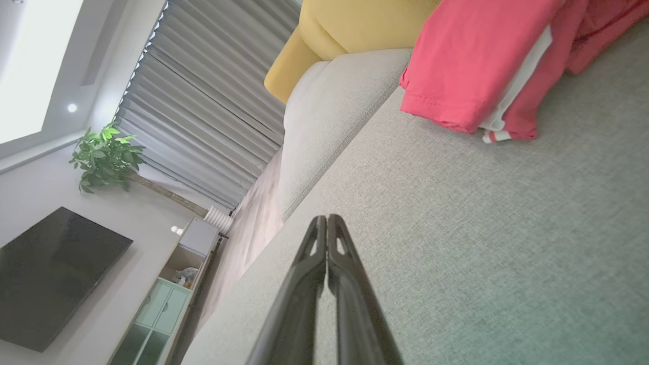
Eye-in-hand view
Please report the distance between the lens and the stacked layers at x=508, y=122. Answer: Estimated at 0.155 m.
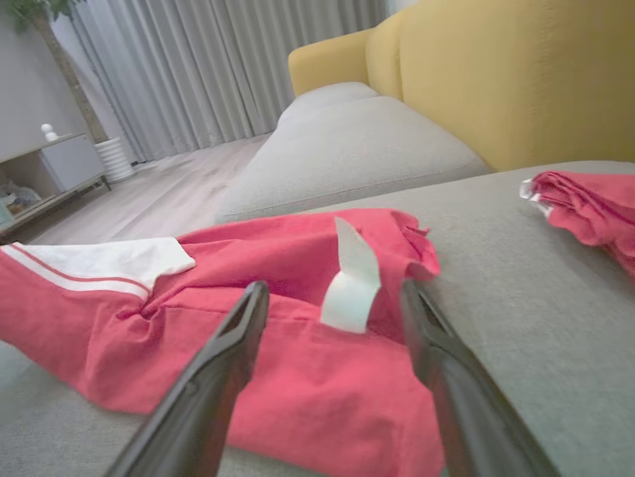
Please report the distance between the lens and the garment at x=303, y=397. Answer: Estimated at 0.154 m.
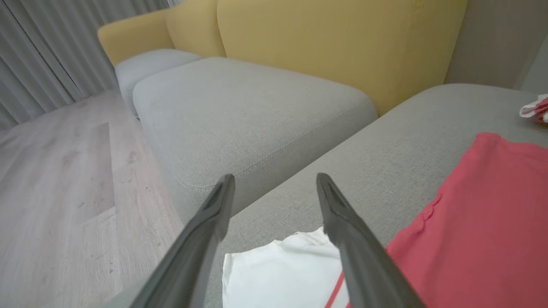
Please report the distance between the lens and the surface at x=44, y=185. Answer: Estimated at 1.117 m.
